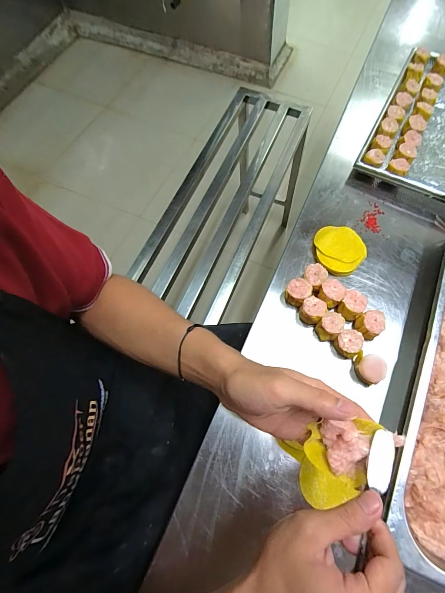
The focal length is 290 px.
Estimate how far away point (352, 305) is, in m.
0.439
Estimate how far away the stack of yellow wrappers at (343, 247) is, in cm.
49.9
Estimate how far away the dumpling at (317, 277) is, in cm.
46.8
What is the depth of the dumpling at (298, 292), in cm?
45.9
